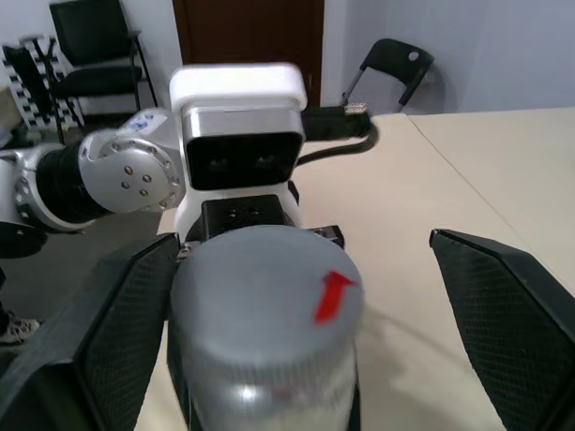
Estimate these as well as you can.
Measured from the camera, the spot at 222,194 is 15.9 cm away.
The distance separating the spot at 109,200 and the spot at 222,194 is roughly 12.1 cm.
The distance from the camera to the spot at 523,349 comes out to 6.7 cm.
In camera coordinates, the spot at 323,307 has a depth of 8.3 cm.
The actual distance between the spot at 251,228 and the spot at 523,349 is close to 7.0 cm.
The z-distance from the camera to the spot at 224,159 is 13.3 cm.
